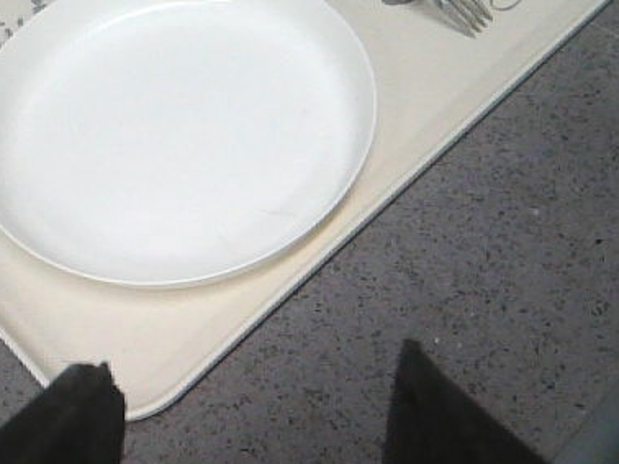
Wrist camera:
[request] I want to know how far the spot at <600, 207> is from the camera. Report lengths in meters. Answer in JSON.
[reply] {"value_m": 0.35}
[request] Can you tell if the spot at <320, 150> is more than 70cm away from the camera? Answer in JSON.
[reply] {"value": false}
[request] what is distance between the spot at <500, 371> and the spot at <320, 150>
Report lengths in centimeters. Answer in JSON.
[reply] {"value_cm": 12}
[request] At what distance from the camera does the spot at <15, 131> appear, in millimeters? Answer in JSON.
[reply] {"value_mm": 369}
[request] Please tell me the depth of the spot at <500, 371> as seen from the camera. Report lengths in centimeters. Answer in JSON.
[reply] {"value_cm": 31}
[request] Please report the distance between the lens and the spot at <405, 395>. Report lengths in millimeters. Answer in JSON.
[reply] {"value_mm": 117}
